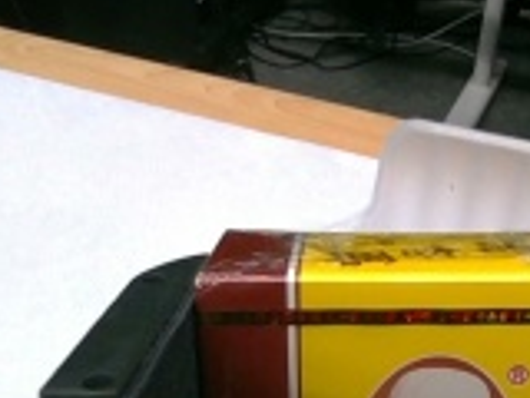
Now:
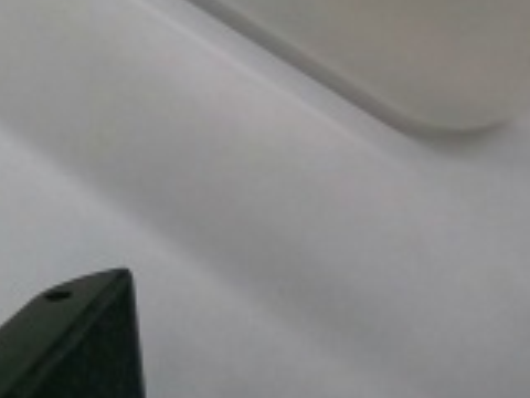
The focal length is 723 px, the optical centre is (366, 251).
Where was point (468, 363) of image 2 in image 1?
out of view
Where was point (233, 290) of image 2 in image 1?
out of view
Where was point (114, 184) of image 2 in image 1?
out of view
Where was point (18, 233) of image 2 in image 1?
out of view
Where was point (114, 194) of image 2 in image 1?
out of view
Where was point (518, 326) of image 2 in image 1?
out of view
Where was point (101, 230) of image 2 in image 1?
out of view
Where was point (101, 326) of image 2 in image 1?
on the gripper
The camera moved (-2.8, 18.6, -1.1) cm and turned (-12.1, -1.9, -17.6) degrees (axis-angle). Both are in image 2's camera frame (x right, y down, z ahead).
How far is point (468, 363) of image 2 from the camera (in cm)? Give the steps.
Match in image 1: out of view, so can't triangulate
Depth by eye ≈ 14.3 cm
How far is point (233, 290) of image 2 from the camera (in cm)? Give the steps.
Match in image 1: out of view, so can't triangulate
Depth by eye ≈ 13.9 cm
